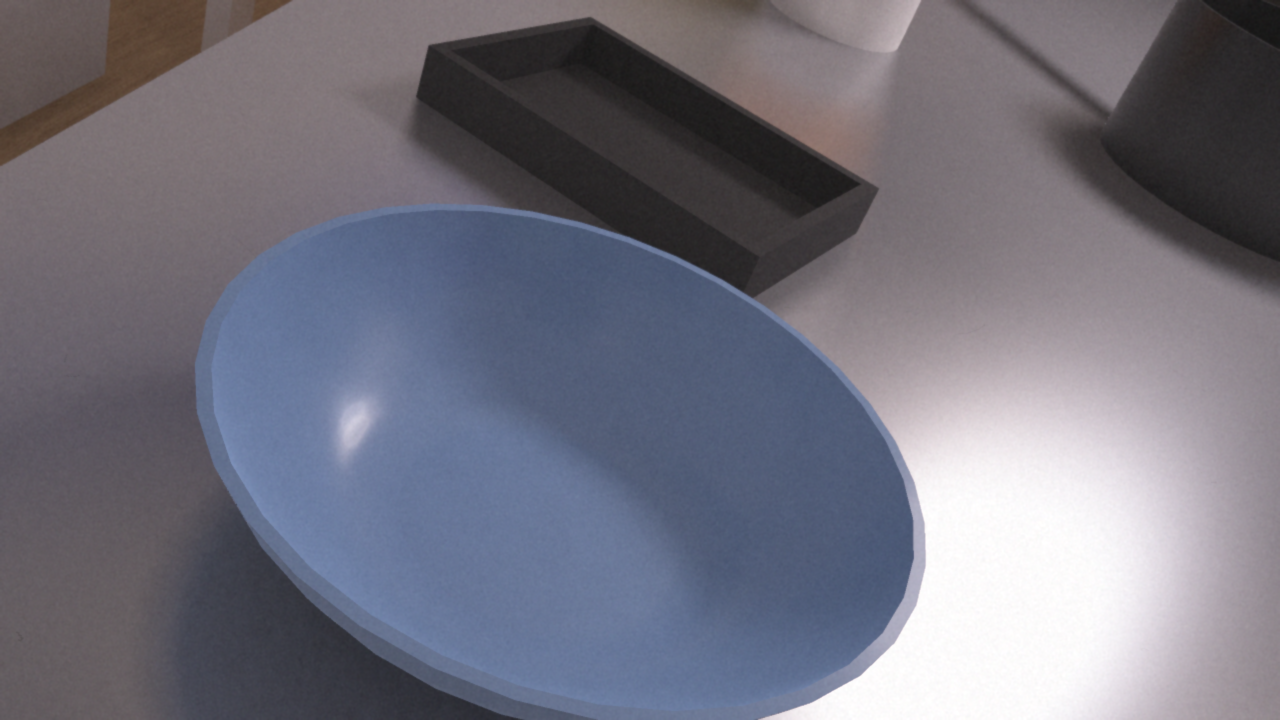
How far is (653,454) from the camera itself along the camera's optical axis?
0.305 meters

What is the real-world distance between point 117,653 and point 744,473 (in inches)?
5.97

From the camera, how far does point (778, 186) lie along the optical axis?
475mm

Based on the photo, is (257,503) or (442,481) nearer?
(257,503)

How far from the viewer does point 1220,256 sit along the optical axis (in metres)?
0.600

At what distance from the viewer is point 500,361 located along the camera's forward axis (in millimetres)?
306

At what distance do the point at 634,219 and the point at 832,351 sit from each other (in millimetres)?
82

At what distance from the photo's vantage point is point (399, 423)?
0.282m

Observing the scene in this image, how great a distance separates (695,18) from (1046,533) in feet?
1.230

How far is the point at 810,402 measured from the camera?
30.0 centimetres

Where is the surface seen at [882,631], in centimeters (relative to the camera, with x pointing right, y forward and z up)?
(4.8, 22.7, -5.3)

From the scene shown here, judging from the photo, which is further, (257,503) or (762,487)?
(762,487)

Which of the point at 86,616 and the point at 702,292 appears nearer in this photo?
the point at 86,616

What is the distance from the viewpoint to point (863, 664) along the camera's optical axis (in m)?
0.218

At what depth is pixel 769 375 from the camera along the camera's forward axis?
0.308 meters

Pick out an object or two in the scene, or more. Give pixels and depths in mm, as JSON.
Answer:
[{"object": "bowl", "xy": [558, 467], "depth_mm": 290}]

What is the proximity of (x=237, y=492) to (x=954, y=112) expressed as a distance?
53.2 centimetres

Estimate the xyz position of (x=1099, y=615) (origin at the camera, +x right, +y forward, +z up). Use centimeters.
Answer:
(12.9, 32.3, -7.2)
